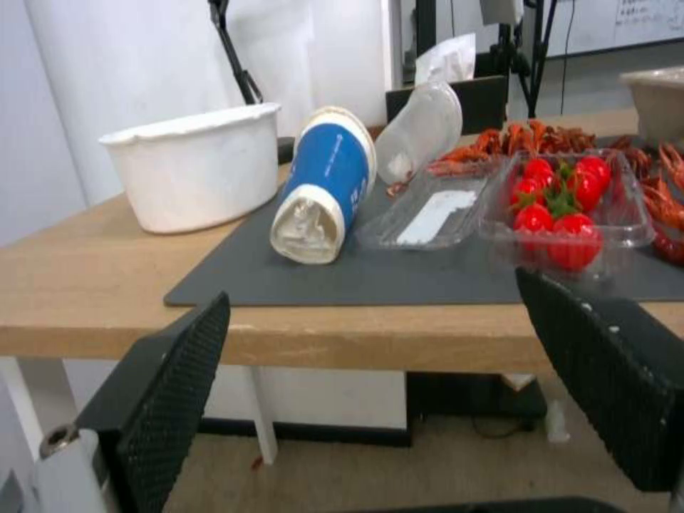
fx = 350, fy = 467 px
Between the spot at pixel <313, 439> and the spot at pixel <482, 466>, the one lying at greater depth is the spot at pixel <313, 439>.
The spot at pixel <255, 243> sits 37 centimetres from the camera.
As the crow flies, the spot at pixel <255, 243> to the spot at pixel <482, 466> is 97 centimetres.
